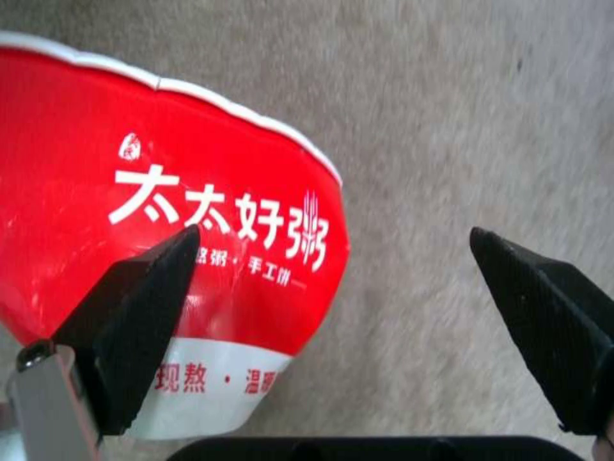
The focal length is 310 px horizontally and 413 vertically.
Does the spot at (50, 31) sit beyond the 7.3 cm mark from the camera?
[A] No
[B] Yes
[B]
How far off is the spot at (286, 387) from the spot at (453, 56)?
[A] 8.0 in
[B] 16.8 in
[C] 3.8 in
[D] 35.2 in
[A]
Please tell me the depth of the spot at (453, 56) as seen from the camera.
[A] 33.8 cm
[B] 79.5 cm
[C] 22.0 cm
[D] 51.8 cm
[C]
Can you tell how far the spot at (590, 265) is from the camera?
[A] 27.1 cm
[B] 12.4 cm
[A]
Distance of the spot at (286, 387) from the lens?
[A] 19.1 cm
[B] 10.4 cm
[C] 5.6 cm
[A]
